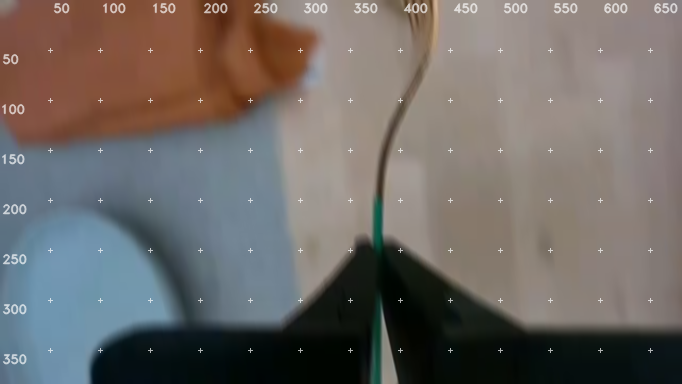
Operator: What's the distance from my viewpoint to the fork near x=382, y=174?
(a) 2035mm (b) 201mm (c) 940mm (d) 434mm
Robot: (b) 201mm
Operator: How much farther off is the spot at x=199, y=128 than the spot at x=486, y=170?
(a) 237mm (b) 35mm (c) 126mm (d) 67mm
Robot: (d) 67mm
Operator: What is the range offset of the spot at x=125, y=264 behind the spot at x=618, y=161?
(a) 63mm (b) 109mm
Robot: (b) 109mm
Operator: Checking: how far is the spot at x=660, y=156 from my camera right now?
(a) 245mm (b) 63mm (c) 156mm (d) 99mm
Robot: (c) 156mm
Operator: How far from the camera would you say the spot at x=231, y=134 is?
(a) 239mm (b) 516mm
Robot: (a) 239mm
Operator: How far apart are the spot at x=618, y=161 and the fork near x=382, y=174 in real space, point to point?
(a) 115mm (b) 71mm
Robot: (a) 115mm
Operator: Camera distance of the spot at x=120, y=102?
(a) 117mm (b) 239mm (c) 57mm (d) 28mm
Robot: (b) 239mm
